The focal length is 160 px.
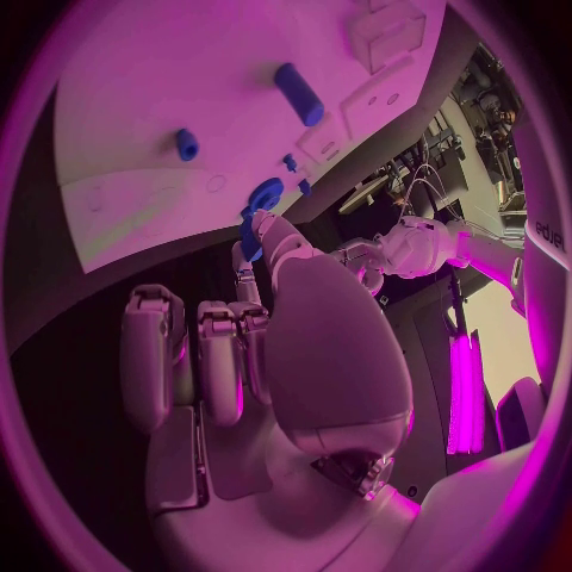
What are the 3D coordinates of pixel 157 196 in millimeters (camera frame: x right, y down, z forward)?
(-111, -65, 110)

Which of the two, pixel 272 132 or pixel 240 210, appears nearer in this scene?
pixel 272 132

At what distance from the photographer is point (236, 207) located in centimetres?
23.3

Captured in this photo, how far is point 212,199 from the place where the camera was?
17.6 cm

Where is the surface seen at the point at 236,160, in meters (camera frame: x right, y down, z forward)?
(-0.044, -0.099, 0.136)

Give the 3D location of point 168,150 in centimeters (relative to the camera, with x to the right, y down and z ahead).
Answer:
(-7.7, -7.4, 7.8)

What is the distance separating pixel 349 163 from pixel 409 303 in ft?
8.09

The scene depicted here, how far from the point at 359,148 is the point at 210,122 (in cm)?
31.7

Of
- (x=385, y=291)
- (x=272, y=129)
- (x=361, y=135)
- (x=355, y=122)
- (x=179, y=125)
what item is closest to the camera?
(x=179, y=125)

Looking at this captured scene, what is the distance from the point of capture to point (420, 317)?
5.294ft

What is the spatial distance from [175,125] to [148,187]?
0.05 meters

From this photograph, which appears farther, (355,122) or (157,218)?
(355,122)

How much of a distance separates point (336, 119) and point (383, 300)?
280.2 cm

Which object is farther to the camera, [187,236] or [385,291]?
[385,291]

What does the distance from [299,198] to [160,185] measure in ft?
1.11

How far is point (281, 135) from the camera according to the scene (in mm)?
144

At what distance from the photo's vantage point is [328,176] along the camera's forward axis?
0.34m

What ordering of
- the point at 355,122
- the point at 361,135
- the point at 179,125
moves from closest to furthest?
the point at 179,125 → the point at 355,122 → the point at 361,135

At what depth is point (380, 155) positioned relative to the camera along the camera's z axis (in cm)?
37.6

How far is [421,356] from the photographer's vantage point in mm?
1215

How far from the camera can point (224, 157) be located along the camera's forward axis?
123mm

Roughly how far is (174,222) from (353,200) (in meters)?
1.68

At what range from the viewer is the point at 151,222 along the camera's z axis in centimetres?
12.9
